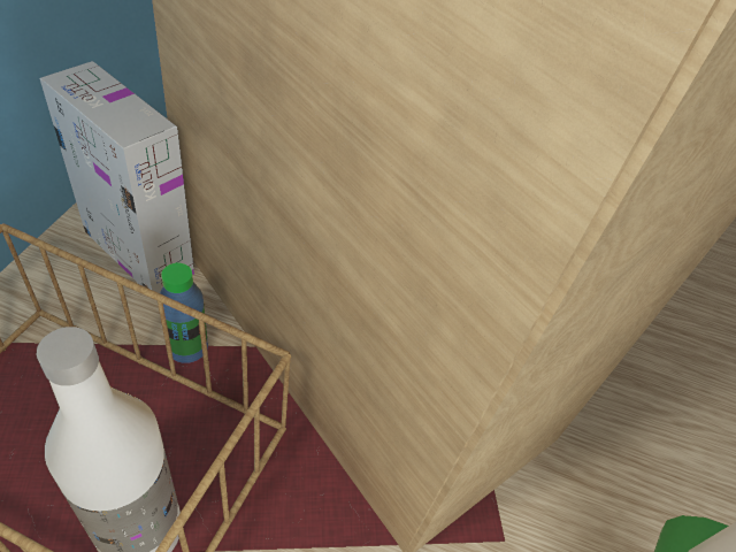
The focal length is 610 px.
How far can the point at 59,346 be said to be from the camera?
0.35m

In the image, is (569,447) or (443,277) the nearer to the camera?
(443,277)

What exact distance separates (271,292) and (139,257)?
0.20m

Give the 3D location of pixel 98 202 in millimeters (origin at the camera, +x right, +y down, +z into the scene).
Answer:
(-317, -86, 714)

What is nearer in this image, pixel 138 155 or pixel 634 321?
pixel 634 321

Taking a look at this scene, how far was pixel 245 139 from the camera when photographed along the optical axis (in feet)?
1.70

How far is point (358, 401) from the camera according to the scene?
0.54 metres

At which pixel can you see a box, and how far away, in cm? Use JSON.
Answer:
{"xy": [122, 170], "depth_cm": 61.4}

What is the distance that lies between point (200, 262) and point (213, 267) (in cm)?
4.6

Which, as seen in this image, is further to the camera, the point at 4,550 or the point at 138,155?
the point at 138,155

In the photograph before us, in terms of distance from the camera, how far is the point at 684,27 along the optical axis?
0.657ft

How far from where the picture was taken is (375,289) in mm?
436

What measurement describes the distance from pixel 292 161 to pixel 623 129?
28.1 cm

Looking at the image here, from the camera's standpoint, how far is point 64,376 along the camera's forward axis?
346 mm

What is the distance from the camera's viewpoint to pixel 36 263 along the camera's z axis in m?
0.77

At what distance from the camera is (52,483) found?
59.0 cm

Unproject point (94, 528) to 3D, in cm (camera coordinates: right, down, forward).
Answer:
(-21.0, 19.4, 46.7)

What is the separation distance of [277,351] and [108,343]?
10.08 inches

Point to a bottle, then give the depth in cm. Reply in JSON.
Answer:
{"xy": [178, 321], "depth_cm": 63.9}
